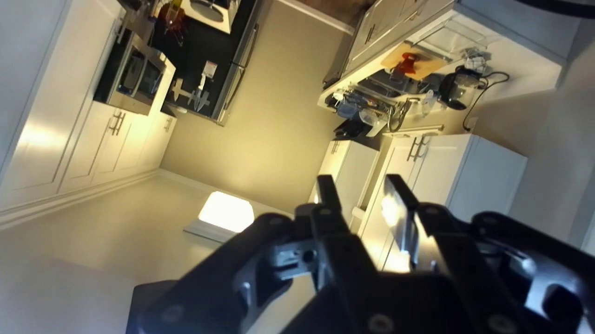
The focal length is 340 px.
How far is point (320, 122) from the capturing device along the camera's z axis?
4.70m

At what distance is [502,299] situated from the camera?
0.248 ft

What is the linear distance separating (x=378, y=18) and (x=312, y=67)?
4.928ft

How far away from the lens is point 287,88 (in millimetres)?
4573

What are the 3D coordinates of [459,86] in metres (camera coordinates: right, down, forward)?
(1.157, -0.584, 2.459)

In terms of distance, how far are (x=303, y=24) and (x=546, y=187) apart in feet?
11.99

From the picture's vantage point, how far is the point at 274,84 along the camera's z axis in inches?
178.60

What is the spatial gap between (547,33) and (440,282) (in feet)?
7.46

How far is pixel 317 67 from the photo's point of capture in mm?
4621

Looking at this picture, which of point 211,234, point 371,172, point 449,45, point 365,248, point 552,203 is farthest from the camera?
point 371,172

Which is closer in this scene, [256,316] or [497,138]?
[256,316]

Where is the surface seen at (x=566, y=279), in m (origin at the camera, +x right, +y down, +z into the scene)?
(0.075, 0.032, 0.096)

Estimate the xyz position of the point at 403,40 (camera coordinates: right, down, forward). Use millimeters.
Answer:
(678, -837, 2230)

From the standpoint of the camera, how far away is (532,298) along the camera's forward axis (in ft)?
0.37

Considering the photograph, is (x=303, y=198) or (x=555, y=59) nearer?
(x=555, y=59)

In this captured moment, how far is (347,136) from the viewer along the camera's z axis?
4.55m

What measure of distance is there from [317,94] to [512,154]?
3032 mm

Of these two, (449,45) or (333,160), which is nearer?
(449,45)

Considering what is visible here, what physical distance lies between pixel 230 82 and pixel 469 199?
2.62m

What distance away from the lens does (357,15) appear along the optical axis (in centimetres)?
432.6

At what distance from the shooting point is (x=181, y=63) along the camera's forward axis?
351.5 centimetres

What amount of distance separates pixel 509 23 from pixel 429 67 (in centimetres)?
71.1

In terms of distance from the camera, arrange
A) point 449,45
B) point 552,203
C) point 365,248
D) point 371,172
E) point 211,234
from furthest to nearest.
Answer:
point 371,172 → point 211,234 → point 449,45 → point 552,203 → point 365,248
